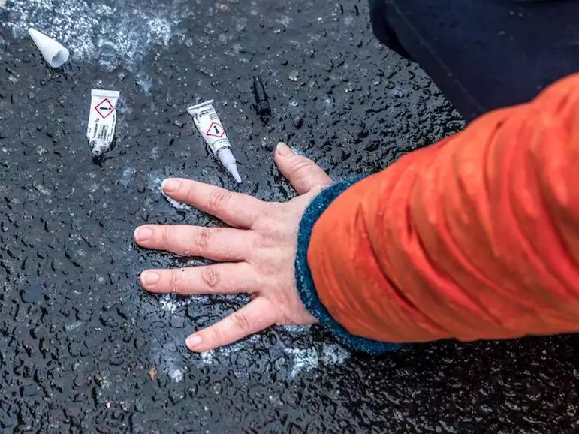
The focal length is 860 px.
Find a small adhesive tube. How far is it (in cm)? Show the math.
Position in the image: (215, 135)
Edges: (197, 103), (239, 181)
Size in pixels = √((239 - 197)² + (181 - 103)²) = 89 px
True size ≈ 7.6 cm
Distance = focal length · true size / size in pixels = 860 · 7.6 / 89 = 73.4 cm
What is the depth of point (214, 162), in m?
0.734
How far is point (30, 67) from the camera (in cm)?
76.2
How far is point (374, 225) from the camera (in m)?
0.518
